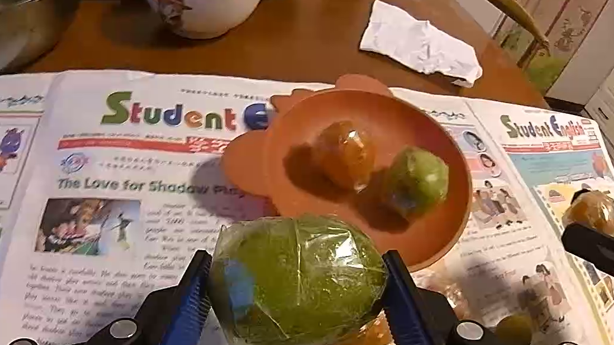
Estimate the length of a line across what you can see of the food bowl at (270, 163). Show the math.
True span ≈ 13.6 cm
Edges: (278, 115), (460, 233)
Apparent span = √((460 - 278)² + (233 - 115)²) = 217 px
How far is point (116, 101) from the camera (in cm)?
22.9
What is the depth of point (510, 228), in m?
0.255
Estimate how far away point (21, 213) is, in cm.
16.5
